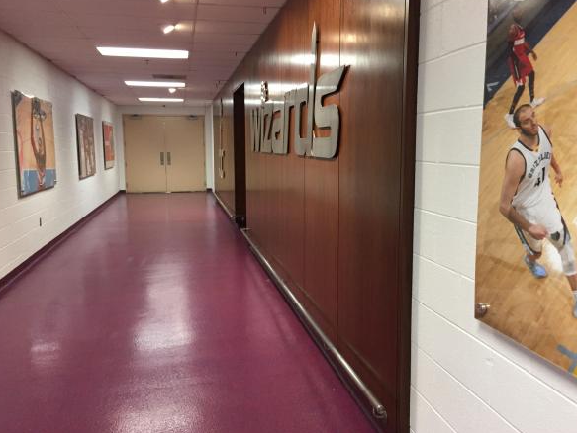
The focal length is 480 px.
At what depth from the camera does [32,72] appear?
636 cm

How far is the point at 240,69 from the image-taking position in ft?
24.5

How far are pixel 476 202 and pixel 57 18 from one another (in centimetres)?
482

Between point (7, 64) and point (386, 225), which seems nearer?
point (386, 225)

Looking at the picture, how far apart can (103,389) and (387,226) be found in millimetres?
1998

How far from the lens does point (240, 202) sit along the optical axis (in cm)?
869

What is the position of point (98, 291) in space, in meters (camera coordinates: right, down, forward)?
(-1.96, 0.77, 4.95)

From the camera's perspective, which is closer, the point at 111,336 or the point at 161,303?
the point at 111,336

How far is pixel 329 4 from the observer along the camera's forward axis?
314 centimetres

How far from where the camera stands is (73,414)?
2.65 meters

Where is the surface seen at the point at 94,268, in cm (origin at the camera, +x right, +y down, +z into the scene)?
(-239, 64, 590)

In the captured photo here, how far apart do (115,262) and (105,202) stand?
6623mm

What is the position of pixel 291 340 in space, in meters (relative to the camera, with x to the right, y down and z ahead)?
(0.02, 0.95, 3.66)

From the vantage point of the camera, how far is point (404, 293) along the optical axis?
2129mm

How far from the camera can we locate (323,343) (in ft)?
11.1

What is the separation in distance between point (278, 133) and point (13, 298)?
310cm

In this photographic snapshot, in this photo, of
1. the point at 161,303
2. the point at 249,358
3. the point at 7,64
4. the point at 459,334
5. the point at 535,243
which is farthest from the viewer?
the point at 7,64

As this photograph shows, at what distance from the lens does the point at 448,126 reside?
1785 mm

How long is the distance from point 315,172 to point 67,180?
19.6 ft

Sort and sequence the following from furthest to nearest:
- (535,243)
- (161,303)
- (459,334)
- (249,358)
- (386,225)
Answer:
(161,303) > (249,358) > (386,225) > (459,334) > (535,243)

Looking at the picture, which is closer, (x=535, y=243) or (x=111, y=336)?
(x=535, y=243)

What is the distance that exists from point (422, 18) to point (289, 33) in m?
2.53

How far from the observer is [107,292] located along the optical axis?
491 centimetres
